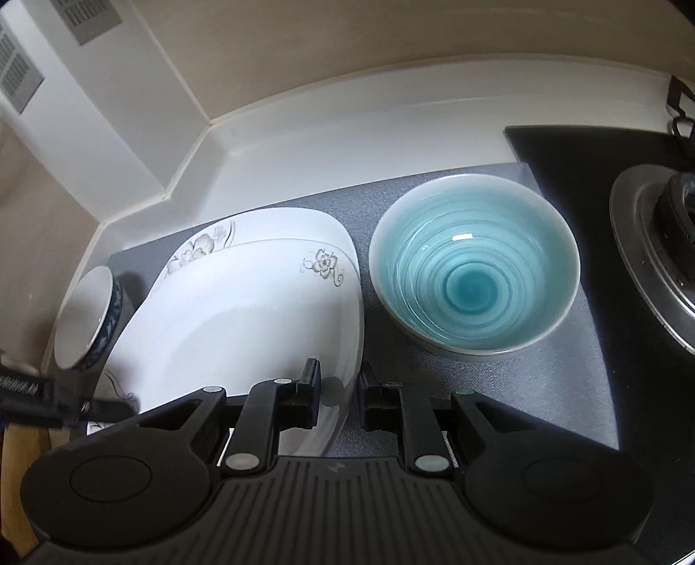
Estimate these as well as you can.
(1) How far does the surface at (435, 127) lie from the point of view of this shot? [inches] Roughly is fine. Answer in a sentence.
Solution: The z-distance from the camera to the surface at (435, 127) is 12 inches.
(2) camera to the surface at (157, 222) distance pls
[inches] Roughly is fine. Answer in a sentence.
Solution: The distance between the lens and the surface at (157, 222) is 14 inches.
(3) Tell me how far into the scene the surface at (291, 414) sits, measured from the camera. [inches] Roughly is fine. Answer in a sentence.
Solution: The surface at (291, 414) lies at roughly 4 inches from the camera.
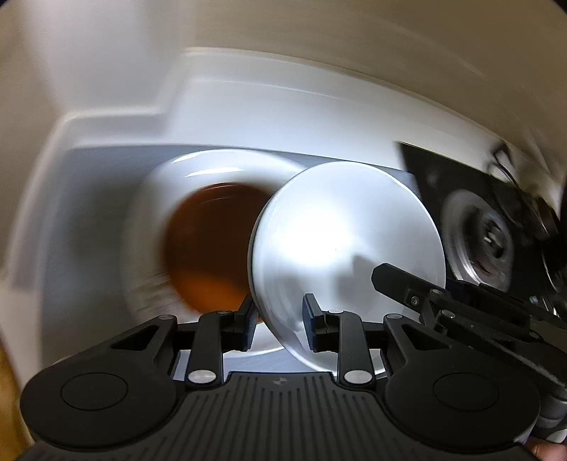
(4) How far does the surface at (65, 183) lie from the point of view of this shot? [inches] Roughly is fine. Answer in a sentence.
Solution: The z-distance from the camera to the surface at (65, 183) is 10 inches.
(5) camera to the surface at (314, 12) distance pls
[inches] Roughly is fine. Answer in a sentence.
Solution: The distance between the lens and the surface at (314, 12) is 11 inches.
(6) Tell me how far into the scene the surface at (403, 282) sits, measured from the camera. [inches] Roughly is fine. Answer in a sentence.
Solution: The surface at (403, 282) lies at roughly 6 inches from the camera.
